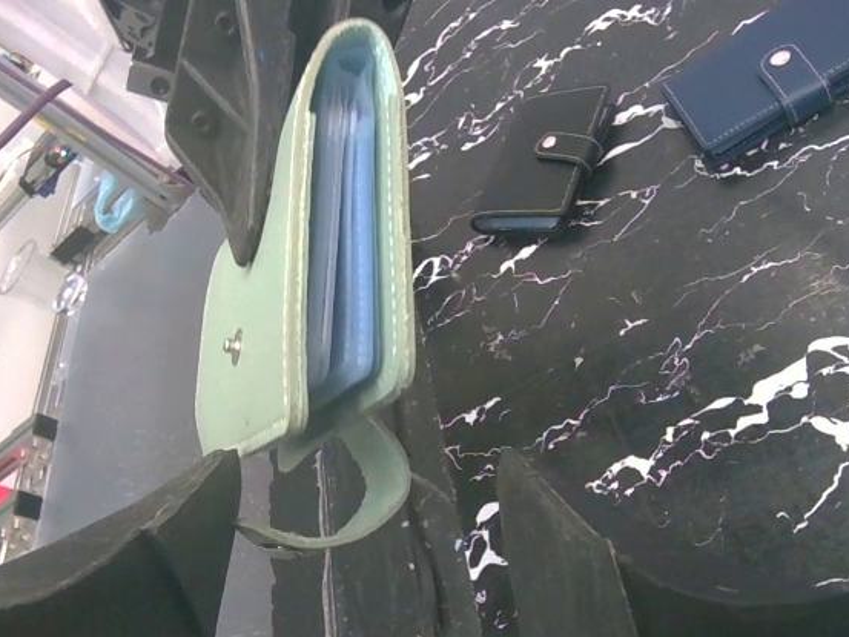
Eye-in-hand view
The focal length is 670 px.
the black snap wallet at pixel [554, 137] left-right relation to gripper = right
forward TCP travel left to the black snap wallet at pixel [554, 137] = 0.319 m
measured fingertip distance to the navy wallet at pixel [799, 57] = 0.351 m
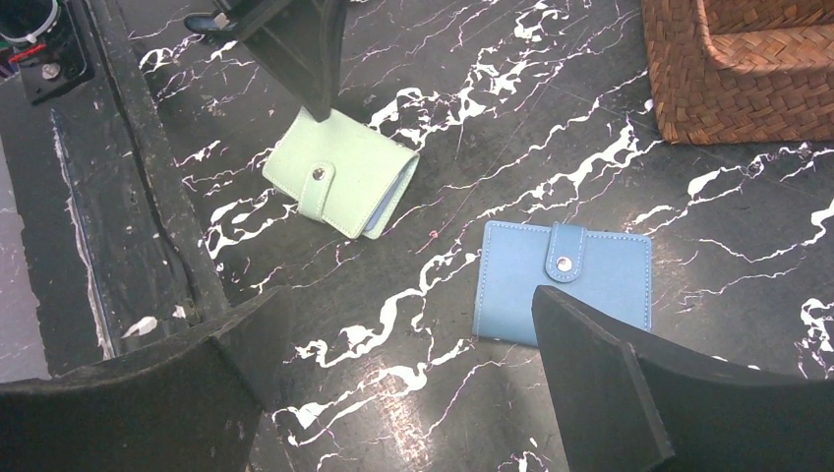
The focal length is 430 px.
the snap button at pixel [563, 263] left-right relation to gripper = right
forward TCP travel left to the snap button at pixel [563, 263] = 0.078 m
